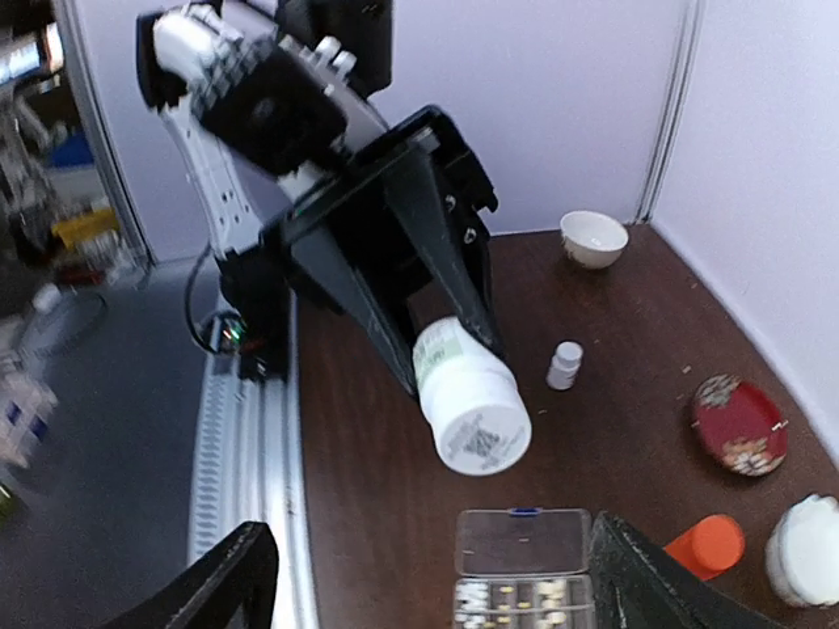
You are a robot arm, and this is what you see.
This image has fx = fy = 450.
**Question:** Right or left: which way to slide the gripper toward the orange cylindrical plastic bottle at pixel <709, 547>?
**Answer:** Right

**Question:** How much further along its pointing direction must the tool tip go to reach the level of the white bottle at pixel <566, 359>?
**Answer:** 37.7 cm

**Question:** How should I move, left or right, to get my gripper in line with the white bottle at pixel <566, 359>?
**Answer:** Right

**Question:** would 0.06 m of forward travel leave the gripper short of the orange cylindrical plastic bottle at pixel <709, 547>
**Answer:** Yep

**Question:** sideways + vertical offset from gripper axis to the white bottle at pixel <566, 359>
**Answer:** Right by 16.3 cm and down by 16.8 cm

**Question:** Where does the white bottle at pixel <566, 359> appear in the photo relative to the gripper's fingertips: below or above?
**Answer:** Above

